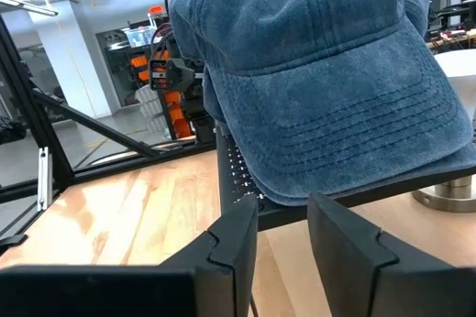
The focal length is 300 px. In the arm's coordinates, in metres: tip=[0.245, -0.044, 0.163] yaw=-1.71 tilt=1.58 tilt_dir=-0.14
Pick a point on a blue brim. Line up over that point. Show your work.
Blue brim: at (360, 125)
Where the gripper would land: below the image
Error right in the image ≈ 0.064 m
Error up in the image ≈ 0.104 m
Image right, in the arm's axes = (cos(yaw), sin(yaw)) = (cos(-1.71), sin(-1.71)) = (-0.139, -0.990)
Image up, in the arm's axes = (-sin(yaw), cos(yaw)) = (0.990, -0.139)
Move = error right · image right + error up · image up = 0.064 · (-0.139, -0.990) + 0.104 · (0.990, -0.139) = (0.094, -0.078) m
Target = tip + move = (0.245, -0.044) + (0.094, -0.078) = (0.339, -0.122) m
Distance to move = √(0.094² + (-0.078)²) = 0.122 m
Lined up already (within 0.02 m)? 0.122 ≥ 0.02, so no
